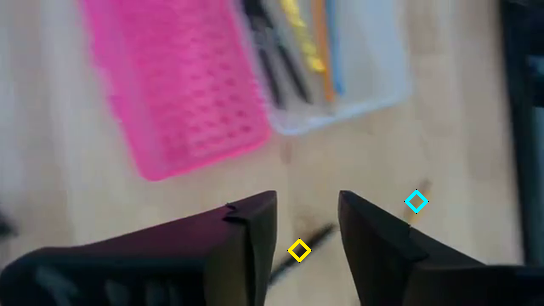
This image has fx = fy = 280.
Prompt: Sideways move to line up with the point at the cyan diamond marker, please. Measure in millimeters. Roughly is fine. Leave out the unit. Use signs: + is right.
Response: +136

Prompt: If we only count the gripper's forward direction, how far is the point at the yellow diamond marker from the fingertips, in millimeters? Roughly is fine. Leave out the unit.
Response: 138

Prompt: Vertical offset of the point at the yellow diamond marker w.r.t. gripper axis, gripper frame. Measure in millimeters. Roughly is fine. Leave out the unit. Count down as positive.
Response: +134

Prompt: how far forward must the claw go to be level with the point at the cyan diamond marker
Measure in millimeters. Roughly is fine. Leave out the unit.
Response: 154

